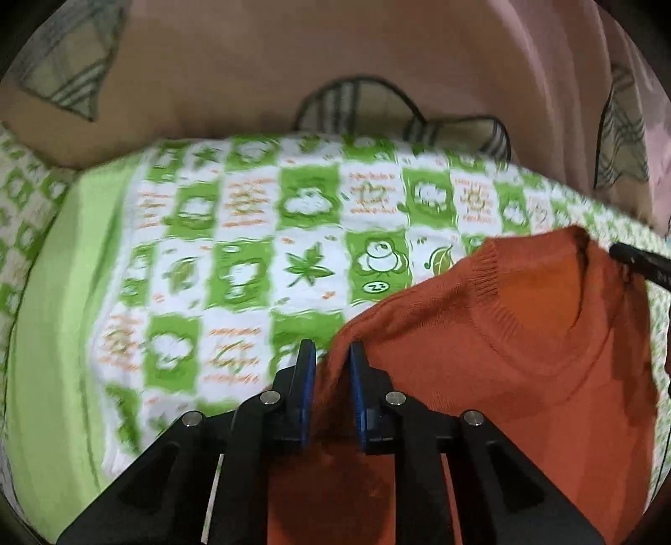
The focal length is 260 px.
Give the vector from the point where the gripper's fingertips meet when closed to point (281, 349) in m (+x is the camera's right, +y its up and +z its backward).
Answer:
(-0.028, -0.003, -0.010)

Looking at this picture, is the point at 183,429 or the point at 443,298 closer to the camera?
the point at 183,429

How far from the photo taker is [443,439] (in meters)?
0.064

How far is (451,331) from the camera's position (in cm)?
14.3

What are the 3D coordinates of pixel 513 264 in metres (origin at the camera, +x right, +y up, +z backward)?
(0.129, 0.012, -0.149)

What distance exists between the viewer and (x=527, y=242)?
0.508 feet

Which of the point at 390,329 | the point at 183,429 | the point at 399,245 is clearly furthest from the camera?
the point at 399,245

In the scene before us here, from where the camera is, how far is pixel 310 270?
15.4 centimetres

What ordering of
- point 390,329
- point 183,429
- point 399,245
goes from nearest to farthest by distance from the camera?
point 183,429, point 390,329, point 399,245

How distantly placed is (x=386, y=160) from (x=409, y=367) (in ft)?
0.467

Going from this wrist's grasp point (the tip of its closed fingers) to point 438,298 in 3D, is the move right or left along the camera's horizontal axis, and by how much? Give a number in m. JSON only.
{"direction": "right", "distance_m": 0.061}

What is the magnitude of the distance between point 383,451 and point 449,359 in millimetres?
86

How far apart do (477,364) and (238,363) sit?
141 millimetres

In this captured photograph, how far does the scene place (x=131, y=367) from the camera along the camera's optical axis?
0.127 meters

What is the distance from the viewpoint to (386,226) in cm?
16.0

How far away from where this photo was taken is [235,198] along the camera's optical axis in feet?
0.531

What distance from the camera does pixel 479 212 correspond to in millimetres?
165

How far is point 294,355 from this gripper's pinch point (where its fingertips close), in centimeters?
2.3

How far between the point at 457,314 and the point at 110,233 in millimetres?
274

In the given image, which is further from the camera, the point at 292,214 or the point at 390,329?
the point at 292,214

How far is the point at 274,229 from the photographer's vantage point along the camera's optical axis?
0.518 feet

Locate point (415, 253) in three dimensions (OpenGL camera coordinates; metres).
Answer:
(0.053, 0.017, -0.156)

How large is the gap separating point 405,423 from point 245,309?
0.110 m

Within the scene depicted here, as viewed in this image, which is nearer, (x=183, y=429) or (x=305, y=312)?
(x=183, y=429)

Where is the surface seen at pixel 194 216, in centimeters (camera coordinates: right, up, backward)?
(-9.4, 4.5, -15.8)

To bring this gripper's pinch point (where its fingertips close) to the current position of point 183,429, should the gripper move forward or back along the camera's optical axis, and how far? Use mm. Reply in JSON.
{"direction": "back", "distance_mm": 70}

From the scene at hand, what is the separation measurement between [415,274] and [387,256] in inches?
0.80
